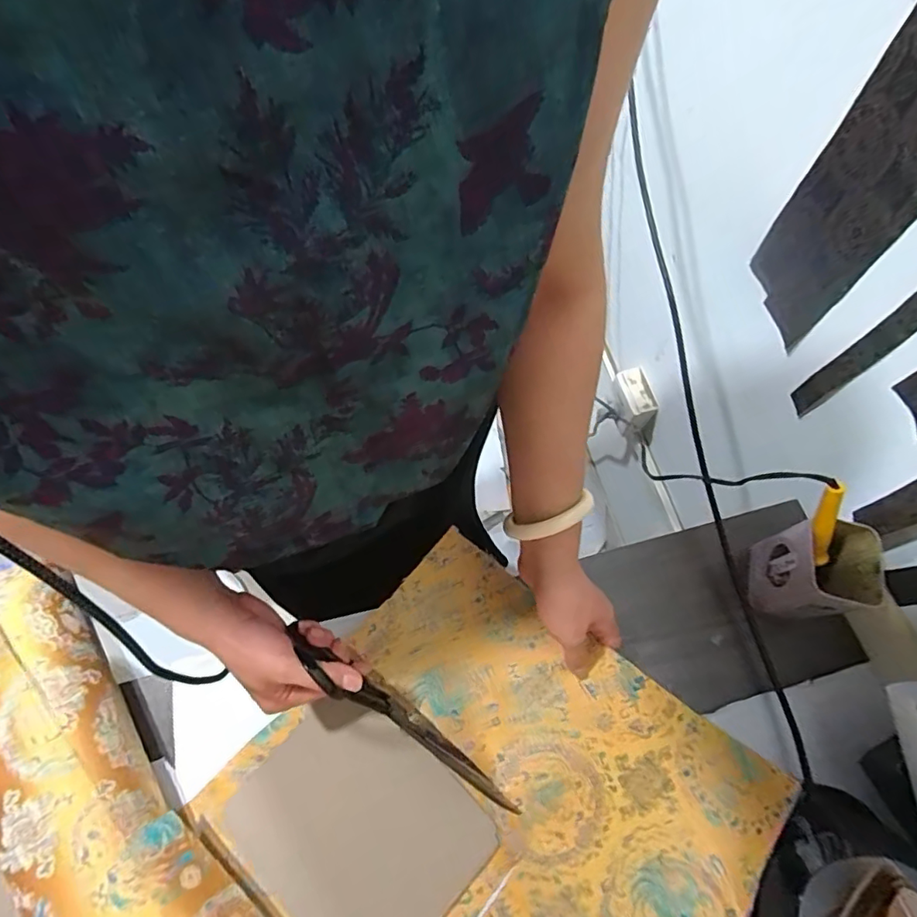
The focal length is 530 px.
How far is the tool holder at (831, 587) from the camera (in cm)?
50.2
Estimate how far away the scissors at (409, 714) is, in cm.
45.9
